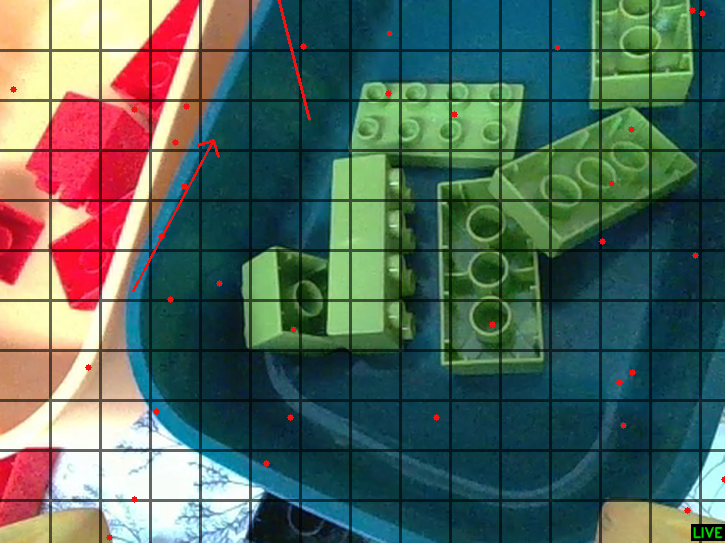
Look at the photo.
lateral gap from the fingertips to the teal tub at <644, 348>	Right by 9.6 cm.
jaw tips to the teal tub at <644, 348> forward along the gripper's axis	11.3 cm.
